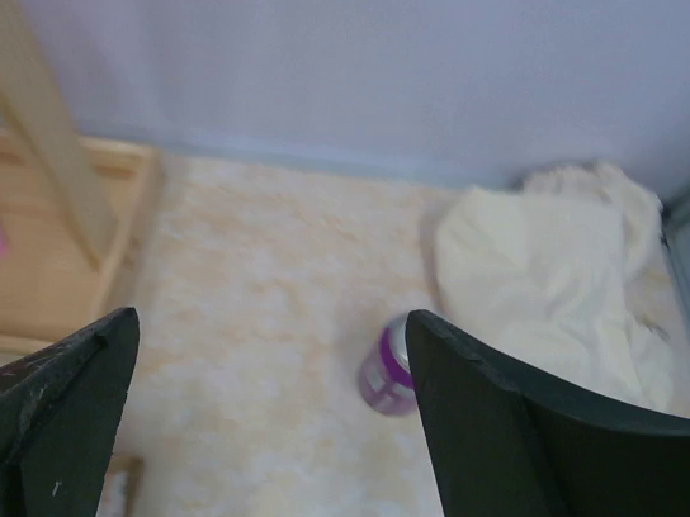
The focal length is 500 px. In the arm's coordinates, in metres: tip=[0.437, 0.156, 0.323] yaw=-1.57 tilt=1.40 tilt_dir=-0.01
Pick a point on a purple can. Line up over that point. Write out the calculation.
Purple can: at (384, 379)
Going straight down, the gripper lands at: (255, 463)
Error right in the image ≈ 0.096 m
Error up in the image ≈ 0.049 m
Image right, in the arm's axes = (cos(yaw), sin(yaw)) = (cos(-1.57), sin(-1.57)) = (0.001, -1.000)
Image up, in the arm's axes = (-sin(yaw), cos(yaw)) = (1.000, 0.001)
Move = error right × image right + error up × image up = 0.096 × (0.001, -1.000) + 0.049 × (1.000, 0.001) = (0.049, -0.096) m
Goal = tip + move = (0.437, 0.156) + (0.049, -0.096) = (0.486, 0.060) m
Length of the move = √(0.049² + (-0.096)²) = 0.108 m
Lined up before the move (within 0.02 m)? 0.108 ≥ 0.02, so no
